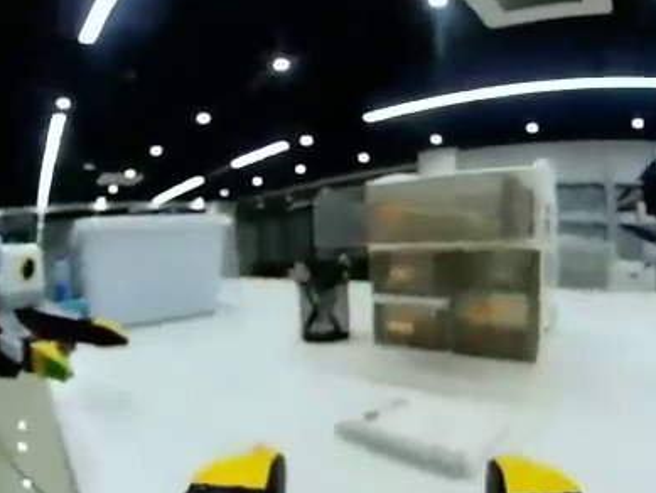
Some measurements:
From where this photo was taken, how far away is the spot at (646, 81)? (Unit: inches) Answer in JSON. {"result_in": 85.3}
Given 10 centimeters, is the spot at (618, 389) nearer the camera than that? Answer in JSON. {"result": false}
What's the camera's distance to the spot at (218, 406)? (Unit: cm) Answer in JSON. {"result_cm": 31.8}
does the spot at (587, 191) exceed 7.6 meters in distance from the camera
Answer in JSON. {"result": false}
